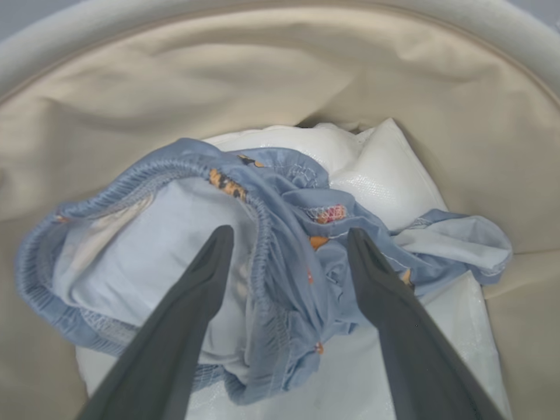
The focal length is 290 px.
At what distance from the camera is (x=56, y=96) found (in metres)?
0.126

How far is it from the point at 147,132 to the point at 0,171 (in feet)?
0.226

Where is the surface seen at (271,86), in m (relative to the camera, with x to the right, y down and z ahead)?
(-0.004, -0.067, 0.151)

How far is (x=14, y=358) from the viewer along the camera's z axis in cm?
16.1

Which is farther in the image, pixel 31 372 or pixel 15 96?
pixel 31 372

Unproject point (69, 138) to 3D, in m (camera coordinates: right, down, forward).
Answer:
(-0.105, -0.036, 0.145)

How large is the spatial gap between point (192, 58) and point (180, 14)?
0.018 m

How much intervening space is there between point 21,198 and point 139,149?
0.064m

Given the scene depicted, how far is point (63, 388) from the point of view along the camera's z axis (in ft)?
0.585

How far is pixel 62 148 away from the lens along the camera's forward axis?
148 millimetres

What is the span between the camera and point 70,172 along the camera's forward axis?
0.161m

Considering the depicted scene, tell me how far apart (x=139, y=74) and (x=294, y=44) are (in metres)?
0.072

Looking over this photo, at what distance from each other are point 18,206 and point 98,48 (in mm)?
97

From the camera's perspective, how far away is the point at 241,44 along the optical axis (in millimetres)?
127

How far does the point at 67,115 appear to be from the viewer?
0.444 ft

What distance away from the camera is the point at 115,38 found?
0.119m

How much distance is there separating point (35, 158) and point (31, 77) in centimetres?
4.0

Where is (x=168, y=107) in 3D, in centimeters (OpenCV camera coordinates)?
(-5.9, -5.4, 15.3)

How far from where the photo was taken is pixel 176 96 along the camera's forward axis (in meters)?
0.146

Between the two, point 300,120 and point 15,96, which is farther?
point 300,120
